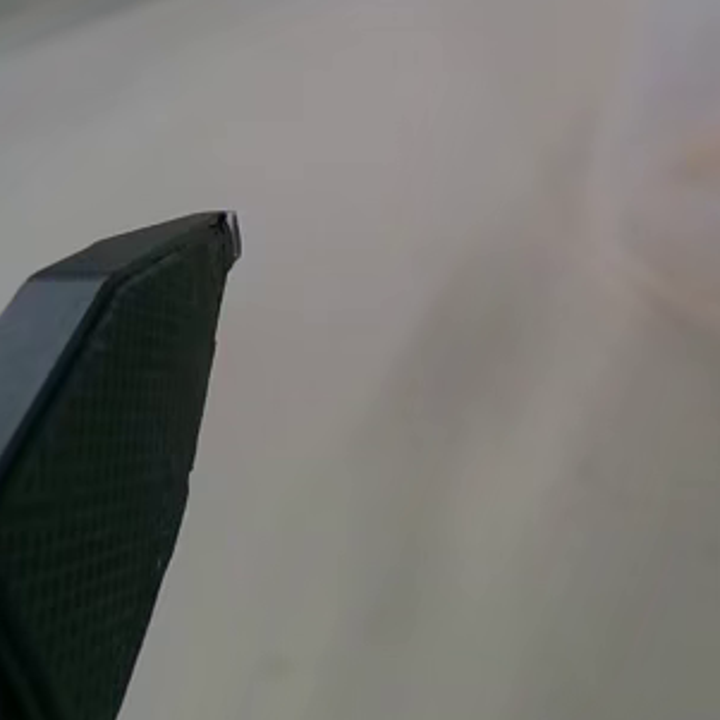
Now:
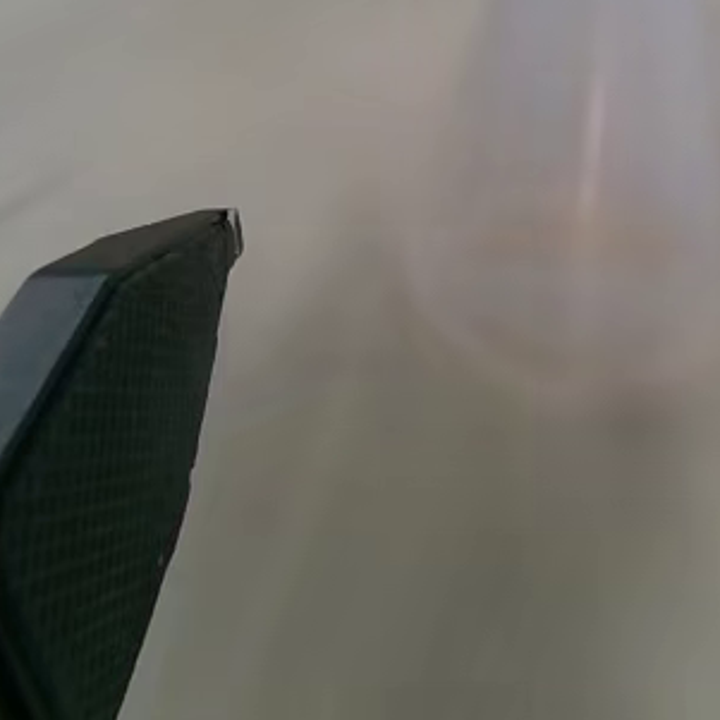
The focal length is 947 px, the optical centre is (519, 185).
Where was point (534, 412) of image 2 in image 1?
[699, 346]
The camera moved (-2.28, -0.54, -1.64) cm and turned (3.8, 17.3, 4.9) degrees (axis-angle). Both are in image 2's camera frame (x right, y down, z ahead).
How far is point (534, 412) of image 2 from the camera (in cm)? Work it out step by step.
Match in image 1: (699, 346)
Lens distortion: small
Without the rotation = (699, 346) rotated by (-3.8, -17.3, -4.9) degrees = (427, 405)
Disparity in x = 427 - 534 = -107 px
Pixels from centre = 427 - 519 = -92 px
Depth = (focal length * move right - pixels from centre * move ahead) / disparity = (947 * (-2.28) - (-92) * (-1.64)) / (-107) = (-2159.16 - 150.88) / (-107) = -2310.04 / (-107) = 21.6 cm
